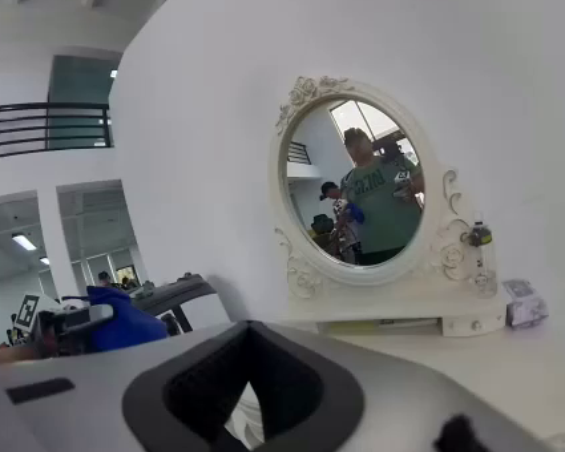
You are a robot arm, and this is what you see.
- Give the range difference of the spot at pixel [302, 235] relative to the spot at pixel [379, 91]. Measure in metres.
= 0.247
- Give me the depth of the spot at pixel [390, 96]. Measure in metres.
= 0.469
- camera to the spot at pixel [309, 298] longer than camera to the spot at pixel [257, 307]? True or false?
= false
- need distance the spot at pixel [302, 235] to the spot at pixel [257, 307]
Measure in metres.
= 0.463
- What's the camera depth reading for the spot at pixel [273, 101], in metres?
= 0.670
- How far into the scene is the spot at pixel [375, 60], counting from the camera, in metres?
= 0.462
